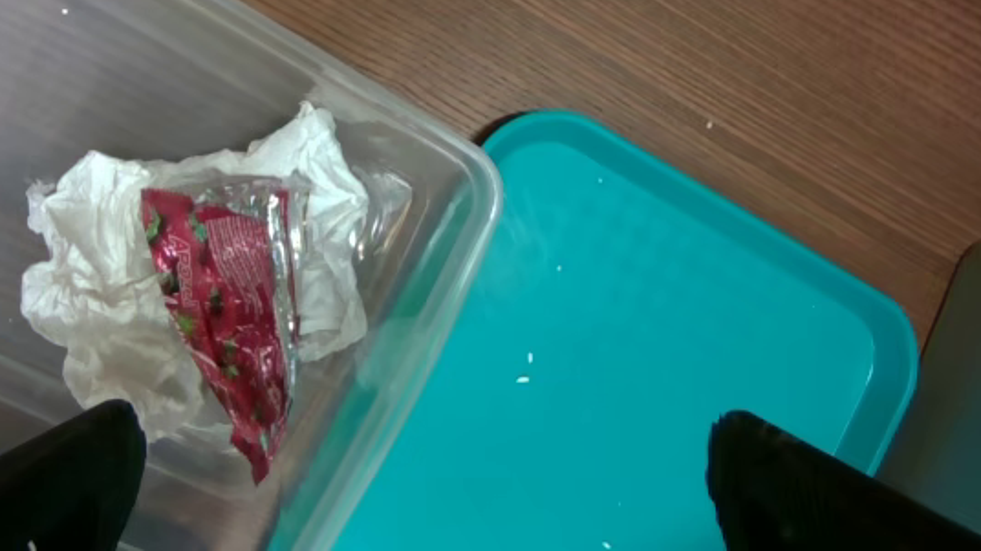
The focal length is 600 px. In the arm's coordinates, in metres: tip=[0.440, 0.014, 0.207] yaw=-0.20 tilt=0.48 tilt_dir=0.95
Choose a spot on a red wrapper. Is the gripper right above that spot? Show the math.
Red wrapper: at (226, 240)
Going straight down, the gripper lands at: (345, 288)
Offset right in the image: about -0.049 m
Offset up in the image: about 0.022 m
Image right, in the arm's axes = (cos(yaw), sin(yaw)) = (cos(-0.20), sin(-0.20)) = (0.980, -0.199)
Image up, in the arm's axes = (-sin(yaw), cos(yaw)) = (0.199, 0.980)
Move = offset right * image right + offset up * image up = -0.049 * (0.980, -0.199) + 0.022 * (0.199, 0.980) = (-0.044, 0.031) m
Target = tip + move = (0.440, 0.014) + (-0.044, 0.031) = (0.396, 0.045) m
Distance to move = sqrt((-0.044)^2 + 0.031^2) = 0.054 m
Lined up (within 0.02 m)? 0.054 >= 0.02, so no
